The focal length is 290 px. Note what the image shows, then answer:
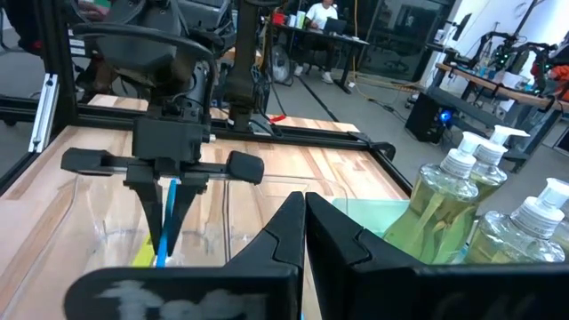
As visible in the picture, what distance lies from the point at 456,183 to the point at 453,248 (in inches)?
4.14

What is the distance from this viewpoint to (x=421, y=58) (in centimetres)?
478.7

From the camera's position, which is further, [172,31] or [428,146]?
[428,146]

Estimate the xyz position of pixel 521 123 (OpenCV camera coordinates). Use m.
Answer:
(2.814, -0.435, 3.393)

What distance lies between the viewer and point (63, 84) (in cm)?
55.4

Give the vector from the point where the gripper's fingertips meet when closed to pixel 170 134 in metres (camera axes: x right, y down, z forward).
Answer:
(-0.111, -0.041, 0.145)

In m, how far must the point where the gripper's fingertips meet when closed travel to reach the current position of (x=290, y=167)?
0.54

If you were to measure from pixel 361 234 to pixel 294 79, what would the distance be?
474.5cm

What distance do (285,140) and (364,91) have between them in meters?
4.62

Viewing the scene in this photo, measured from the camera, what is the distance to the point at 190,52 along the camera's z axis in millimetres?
253

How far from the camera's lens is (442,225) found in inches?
12.95

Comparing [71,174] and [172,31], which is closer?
[172,31]

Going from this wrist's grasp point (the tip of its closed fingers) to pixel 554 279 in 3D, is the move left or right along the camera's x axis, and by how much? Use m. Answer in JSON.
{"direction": "right", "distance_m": 0.023}

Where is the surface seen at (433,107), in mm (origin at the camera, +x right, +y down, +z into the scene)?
(1828, -647, 3530)

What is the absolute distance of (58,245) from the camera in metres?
0.36

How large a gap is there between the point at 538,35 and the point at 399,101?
1882 mm

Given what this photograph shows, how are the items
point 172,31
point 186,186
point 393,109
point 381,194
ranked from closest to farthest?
point 172,31, point 186,186, point 381,194, point 393,109

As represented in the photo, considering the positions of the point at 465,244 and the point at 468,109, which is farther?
the point at 468,109

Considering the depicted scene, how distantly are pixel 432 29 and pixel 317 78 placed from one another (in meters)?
1.97

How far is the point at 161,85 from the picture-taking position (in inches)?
10.73

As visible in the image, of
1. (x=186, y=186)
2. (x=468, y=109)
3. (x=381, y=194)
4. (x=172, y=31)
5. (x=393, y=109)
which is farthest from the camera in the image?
(x=393, y=109)

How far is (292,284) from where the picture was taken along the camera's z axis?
3.6 centimetres

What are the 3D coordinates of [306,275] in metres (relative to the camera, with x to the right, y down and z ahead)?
(0.031, 0.165, 0.412)

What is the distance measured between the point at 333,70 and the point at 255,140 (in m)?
4.52

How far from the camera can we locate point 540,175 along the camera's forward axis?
132.86 inches

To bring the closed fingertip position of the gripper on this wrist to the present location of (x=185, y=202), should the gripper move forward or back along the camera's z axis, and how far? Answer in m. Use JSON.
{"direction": "forward", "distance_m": 0.184}

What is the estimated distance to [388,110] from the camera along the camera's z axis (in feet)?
14.40
